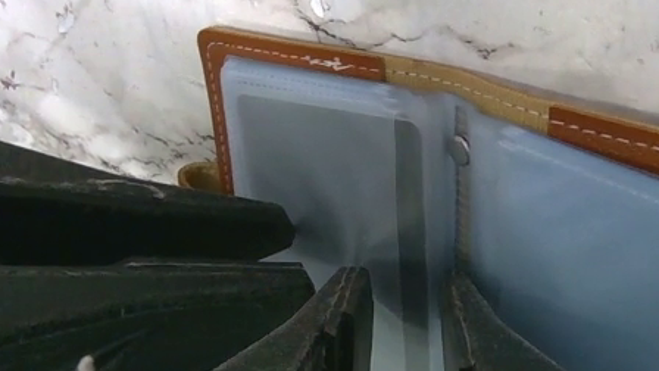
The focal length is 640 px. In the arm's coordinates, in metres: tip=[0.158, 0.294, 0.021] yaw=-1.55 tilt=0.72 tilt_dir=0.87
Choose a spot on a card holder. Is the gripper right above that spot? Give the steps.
Card holder: at (624, 267)
Going straight down, the gripper lands at: (406, 280)
Gap right in the image ≈ 0.050 m
Gap up in the image ≈ 0.021 m
Image right, in the arm's axes = (cos(yaw), sin(yaw)) = (cos(-1.55), sin(-1.55)) = (0.021, -1.000)
Image up, in the arm's axes = (-sin(yaw), cos(yaw)) = (1.000, 0.021)
Move = gap right · image right + gap up · image up = 0.050 · (0.021, -1.000) + 0.021 · (1.000, 0.021) = (0.022, -0.050) m
New position = tip + move = (0.158, 0.294) + (0.022, -0.050) = (0.180, 0.244) m
Length of the move = √(0.022² + (-0.050)²) = 0.055 m
Lined up (within 0.02 m)? 0.055 ≥ 0.02, so no
